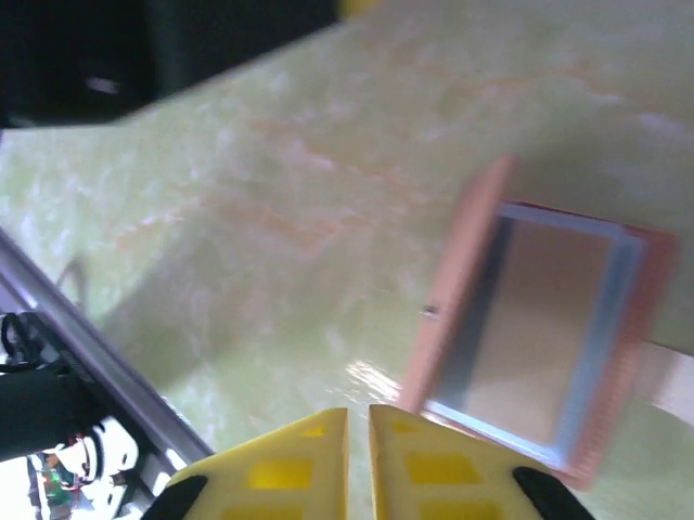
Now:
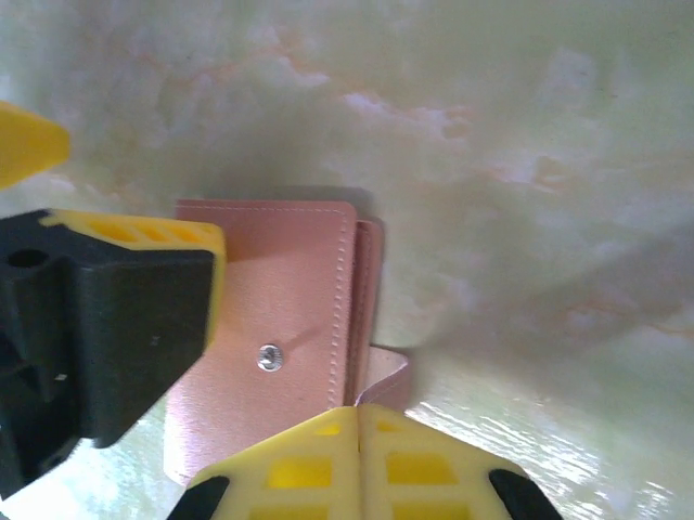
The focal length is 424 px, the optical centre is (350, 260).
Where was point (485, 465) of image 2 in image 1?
on the gripper
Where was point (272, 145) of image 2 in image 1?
[554, 149]
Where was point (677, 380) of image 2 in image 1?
out of view
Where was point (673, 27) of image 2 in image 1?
out of view
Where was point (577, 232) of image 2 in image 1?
out of view
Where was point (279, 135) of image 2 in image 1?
[562, 142]
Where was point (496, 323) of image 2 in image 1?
out of view
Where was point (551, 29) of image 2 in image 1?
out of view
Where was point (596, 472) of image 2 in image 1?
out of view
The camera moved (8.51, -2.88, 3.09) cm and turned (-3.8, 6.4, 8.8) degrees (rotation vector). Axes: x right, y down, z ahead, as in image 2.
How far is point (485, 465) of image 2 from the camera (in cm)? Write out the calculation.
Match in image 1: it moves with the camera, so can't triangulate
Depth ≈ 6.4 cm
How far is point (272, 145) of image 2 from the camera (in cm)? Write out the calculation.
Match in image 1: (554, 149)
Lens distortion: small
Without the rotation = (554, 149) rotated by (3.8, -6.4, -8.8) degrees = (482, 98)
Shift in x = 482 - 272 = 210 px
Pixels from centre = 482 - 350 = 132 px
Depth = (focal length * move right - pixels from centre * move ahead) / shift = (424 * 8.51 - 132 * 3.09) / 210 = (3608.24 - 407.88) / 210 = 3200.36 / 210 = 15.2 cm
